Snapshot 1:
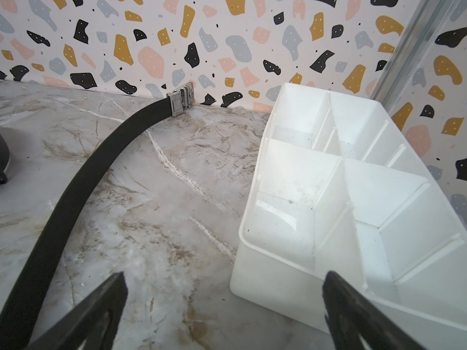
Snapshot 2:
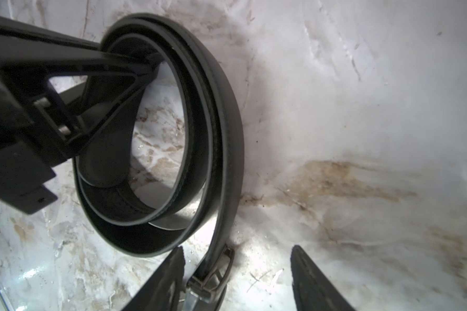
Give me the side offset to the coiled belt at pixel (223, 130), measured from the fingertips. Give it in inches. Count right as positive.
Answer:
-0.3
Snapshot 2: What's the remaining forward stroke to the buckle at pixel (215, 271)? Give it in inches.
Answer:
0.4
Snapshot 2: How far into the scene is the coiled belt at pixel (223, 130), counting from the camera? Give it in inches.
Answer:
3.9
